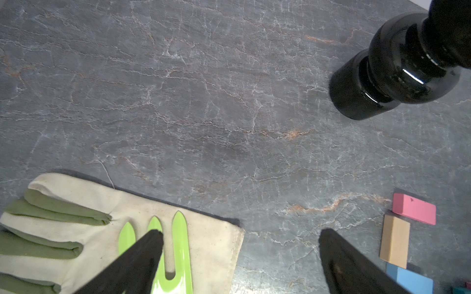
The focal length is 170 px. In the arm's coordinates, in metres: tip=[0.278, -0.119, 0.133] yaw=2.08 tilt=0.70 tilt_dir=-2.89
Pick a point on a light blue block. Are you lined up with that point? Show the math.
Light blue block: at (417, 284)
Where the gripper would land, going straight down: (217, 206)
Error right in the picture ≈ 0.270 m
Error up in the picture ≈ -0.101 m
Picture right, in the arm's axes = (cos(yaw), sin(yaw)) = (cos(2.08), sin(2.08)) = (-0.487, 0.873)
Picture up, in the arm's axes = (-sin(yaw), cos(yaw)) = (-0.873, -0.487)
Move = error right × picture right + error up × picture up = 0.270 × (-0.487, 0.873) + (-0.101) × (-0.873, -0.487) = (-0.043, 0.285) m
Goal = tip + move = (0.278, -0.119) + (-0.043, 0.285) = (0.235, 0.166) m
Distance to move = √((-0.043)² + 0.285²) = 0.288 m
Lined up (within 0.02 m)? 0.288 ≥ 0.02, so no
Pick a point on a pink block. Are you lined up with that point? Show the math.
Pink block: at (409, 206)
Where the gripper would land, going straight down: (217, 206)
Error right in the picture ≈ 0.280 m
Error up in the picture ≈ -0.006 m
Picture right, in the arm's axes = (cos(yaw), sin(yaw)) = (cos(2.08), sin(2.08)) = (-0.487, 0.873)
Picture up, in the arm's axes = (-sin(yaw), cos(yaw)) = (-0.873, -0.487)
Move = error right × picture right + error up × picture up = 0.280 × (-0.487, 0.873) + (-0.006) × (-0.873, -0.487) = (-0.131, 0.247) m
Goal = tip + move = (0.278, -0.119) + (-0.131, 0.247) = (0.147, 0.128) m
Distance to move = √((-0.131)² + 0.247²) = 0.280 m
Lined up (within 0.02 m)? 0.280 ≥ 0.02, so no
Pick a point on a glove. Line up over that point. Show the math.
Glove: at (66, 223)
Where the gripper would land, going straight down: (217, 206)
Error right in the picture ≈ -0.158 m
Error up in the picture ≈ -0.009 m
Picture right, in the arm's axes = (cos(yaw), sin(yaw)) = (cos(2.08), sin(2.08)) = (-0.487, 0.873)
Picture up, in the arm's axes = (-sin(yaw), cos(yaw)) = (-0.873, -0.487)
Move = error right × picture right + error up × picture up = -0.158 × (-0.487, 0.873) + (-0.009) × (-0.873, -0.487) = (0.085, -0.134) m
Goal = tip + move = (0.278, -0.119) + (0.085, -0.134) = (0.363, -0.253) m
Distance to move = √(0.085² + (-0.134)²) = 0.159 m
Lined up before the move (within 0.02 m)? 0.159 ≥ 0.02, so no
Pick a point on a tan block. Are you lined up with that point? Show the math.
Tan block: at (396, 228)
Where the gripper would land, going straight down: (217, 206)
Error right in the picture ≈ 0.250 m
Error up in the picture ≈ -0.033 m
Picture right, in the arm's axes = (cos(yaw), sin(yaw)) = (cos(2.08), sin(2.08)) = (-0.487, 0.873)
Picture up, in the arm's axes = (-sin(yaw), cos(yaw)) = (-0.873, -0.487)
Move = error right × picture right + error up × picture up = 0.250 × (-0.487, 0.873) + (-0.033) × (-0.873, -0.487) = (-0.093, 0.234) m
Goal = tip + move = (0.278, -0.119) + (-0.093, 0.234) = (0.185, 0.115) m
Distance to move = √((-0.093)² + 0.234²) = 0.252 m
Lined up (within 0.02 m)? 0.252 ≥ 0.02, so no
